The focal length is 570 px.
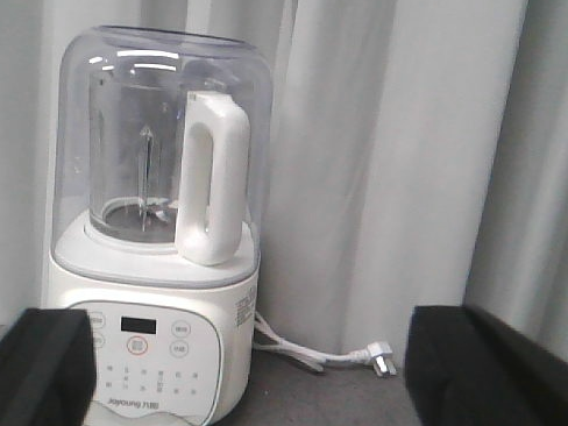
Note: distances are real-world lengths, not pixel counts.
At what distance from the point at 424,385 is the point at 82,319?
0.198 feet

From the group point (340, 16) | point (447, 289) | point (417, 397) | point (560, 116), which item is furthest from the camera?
point (447, 289)

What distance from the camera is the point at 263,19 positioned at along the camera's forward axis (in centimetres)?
63.1

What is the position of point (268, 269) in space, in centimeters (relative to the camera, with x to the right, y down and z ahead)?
(-1.9, 6.8, 69.3)

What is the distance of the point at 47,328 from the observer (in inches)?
3.80

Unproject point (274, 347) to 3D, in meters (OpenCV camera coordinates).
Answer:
(-0.012, 0.162, 0.705)

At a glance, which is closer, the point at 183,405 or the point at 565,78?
the point at 183,405

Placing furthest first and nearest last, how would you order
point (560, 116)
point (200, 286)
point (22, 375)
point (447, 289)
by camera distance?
point (447, 289), point (560, 116), point (200, 286), point (22, 375)

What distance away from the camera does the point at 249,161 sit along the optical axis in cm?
50.1

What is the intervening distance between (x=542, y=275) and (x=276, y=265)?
1.032ft

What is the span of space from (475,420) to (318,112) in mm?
571

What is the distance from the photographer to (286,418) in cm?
60.6

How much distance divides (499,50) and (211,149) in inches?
13.11

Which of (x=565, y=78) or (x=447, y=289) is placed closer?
(x=565, y=78)

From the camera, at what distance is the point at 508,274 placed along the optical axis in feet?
2.338

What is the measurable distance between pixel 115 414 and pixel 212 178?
22.7 centimetres

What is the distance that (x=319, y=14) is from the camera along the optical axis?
597mm

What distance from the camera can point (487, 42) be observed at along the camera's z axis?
62.0 cm

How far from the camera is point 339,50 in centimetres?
61.7

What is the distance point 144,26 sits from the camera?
1.972 feet

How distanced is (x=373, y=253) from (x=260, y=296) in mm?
146

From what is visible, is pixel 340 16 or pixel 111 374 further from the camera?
pixel 340 16

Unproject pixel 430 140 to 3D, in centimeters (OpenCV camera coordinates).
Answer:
(16.3, -8.2, 65.7)
